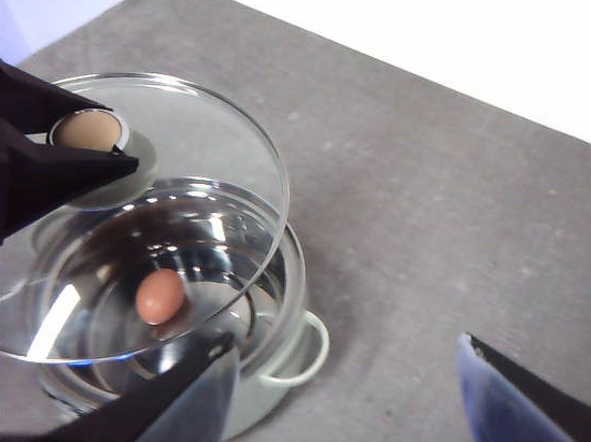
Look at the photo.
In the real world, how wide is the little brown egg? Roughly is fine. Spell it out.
fifty-two millimetres
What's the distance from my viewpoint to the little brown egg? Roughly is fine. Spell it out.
four hundred sixty-two millimetres
